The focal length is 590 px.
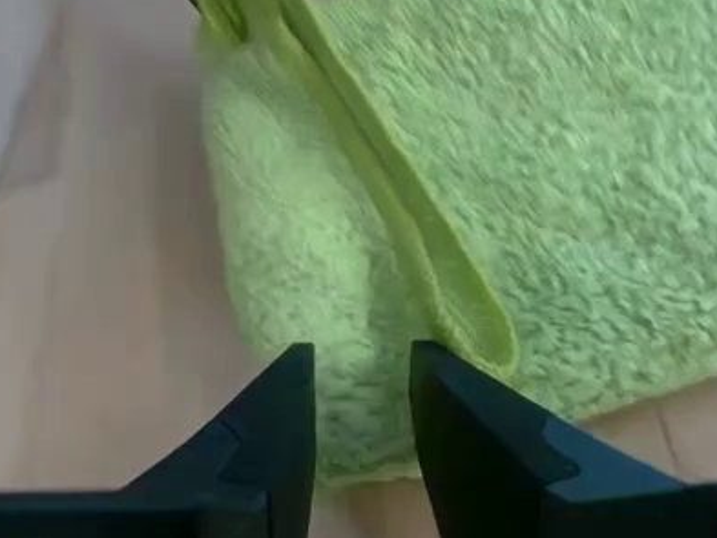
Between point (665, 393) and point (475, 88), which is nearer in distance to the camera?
point (665, 393)

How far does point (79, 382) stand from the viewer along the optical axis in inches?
5.91

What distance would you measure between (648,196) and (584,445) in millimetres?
77

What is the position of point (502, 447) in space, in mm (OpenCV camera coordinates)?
(16, 20, 68)

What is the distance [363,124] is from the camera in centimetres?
14.5

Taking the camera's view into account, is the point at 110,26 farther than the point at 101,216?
Yes

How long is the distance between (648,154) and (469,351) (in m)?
0.06

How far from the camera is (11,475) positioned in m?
0.14

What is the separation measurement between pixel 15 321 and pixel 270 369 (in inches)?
4.53

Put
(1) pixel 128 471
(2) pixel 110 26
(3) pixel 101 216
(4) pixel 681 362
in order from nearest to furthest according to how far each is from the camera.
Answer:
(4) pixel 681 362, (1) pixel 128 471, (3) pixel 101 216, (2) pixel 110 26

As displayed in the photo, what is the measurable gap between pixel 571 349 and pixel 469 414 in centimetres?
4.6

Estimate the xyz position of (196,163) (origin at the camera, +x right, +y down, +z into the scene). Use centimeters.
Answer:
(-5.0, -3.2, 17.7)

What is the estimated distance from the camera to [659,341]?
113 mm

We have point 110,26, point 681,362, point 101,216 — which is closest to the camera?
point 681,362

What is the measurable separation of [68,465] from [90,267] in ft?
0.19

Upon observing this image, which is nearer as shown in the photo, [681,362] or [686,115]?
[681,362]

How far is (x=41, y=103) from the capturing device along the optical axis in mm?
216

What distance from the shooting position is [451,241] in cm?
12.5

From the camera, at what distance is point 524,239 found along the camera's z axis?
0.13m

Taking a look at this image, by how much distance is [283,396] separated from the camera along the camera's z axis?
81mm

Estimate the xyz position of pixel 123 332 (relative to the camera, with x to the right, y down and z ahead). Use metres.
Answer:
(-0.063, 0.017, 0.154)

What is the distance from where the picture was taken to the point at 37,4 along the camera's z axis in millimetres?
254
